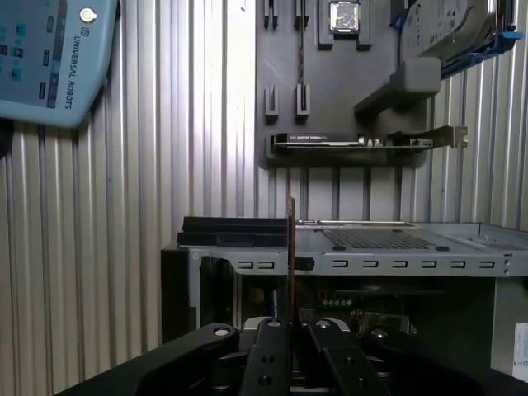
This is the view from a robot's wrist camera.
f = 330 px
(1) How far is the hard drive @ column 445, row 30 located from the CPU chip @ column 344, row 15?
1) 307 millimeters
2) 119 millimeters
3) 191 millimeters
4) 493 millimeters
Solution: 2) 119 millimeters
